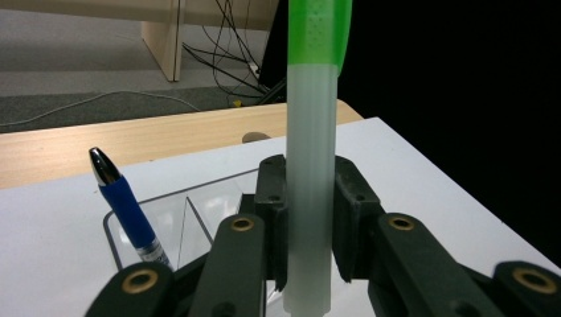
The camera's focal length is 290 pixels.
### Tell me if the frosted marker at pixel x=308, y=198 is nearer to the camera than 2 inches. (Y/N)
N.

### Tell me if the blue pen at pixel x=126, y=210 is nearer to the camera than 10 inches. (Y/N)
Y.

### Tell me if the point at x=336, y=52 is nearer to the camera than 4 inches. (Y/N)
Y.

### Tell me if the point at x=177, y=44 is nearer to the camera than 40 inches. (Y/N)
N.

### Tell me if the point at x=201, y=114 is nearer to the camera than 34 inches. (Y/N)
Y.

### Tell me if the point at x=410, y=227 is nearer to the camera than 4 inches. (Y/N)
Y.

